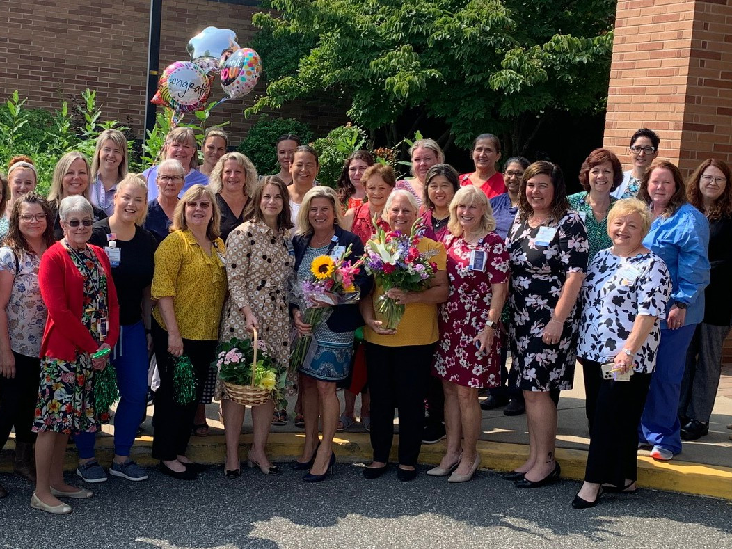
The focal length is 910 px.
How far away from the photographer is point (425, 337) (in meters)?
5.97

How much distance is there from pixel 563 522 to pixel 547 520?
0.09 meters

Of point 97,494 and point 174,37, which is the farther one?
point 174,37

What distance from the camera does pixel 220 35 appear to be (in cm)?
1039

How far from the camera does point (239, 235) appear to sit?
5.85 meters

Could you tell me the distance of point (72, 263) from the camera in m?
5.23

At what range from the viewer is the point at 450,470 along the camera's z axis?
6.21m

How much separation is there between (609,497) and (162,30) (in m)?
14.0

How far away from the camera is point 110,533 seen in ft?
16.5

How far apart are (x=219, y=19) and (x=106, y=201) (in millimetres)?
11851

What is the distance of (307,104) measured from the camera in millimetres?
17499

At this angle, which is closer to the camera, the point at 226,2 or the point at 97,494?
the point at 97,494

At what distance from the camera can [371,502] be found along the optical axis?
5.68 meters

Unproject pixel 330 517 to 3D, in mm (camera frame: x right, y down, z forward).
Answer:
(-209, 1446, 5402)

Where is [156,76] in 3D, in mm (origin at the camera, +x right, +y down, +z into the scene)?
(-2193, -2073, 9482)

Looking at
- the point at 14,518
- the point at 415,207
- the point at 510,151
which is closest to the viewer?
the point at 14,518

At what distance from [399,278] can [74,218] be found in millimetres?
1975

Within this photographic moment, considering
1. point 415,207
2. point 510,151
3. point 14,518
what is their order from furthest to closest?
1. point 510,151
2. point 415,207
3. point 14,518

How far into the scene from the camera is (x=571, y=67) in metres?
13.1

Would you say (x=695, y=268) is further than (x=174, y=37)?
No

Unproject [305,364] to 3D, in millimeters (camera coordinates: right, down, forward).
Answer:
(-408, 601, 6074)

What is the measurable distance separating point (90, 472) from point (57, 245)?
1544 millimetres

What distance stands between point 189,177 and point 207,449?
2.24m
